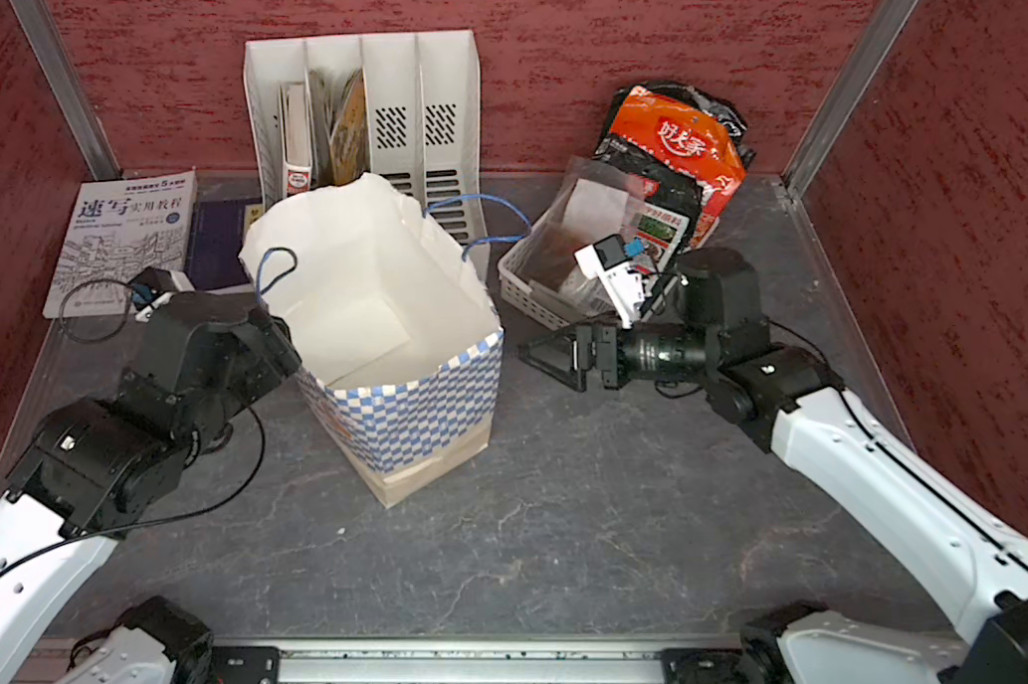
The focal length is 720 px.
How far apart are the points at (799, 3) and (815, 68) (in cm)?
13.2
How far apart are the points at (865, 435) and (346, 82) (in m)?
0.758
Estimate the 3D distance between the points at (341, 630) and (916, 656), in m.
0.537
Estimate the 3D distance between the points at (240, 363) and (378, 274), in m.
0.407
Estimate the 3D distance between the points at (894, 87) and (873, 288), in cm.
29.3
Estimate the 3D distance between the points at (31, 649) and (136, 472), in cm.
12.2
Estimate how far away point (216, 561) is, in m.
0.837
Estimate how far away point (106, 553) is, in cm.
45.5
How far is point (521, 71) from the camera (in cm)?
110.5
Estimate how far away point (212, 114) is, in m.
1.177
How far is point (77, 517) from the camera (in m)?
0.433
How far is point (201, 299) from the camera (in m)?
0.533
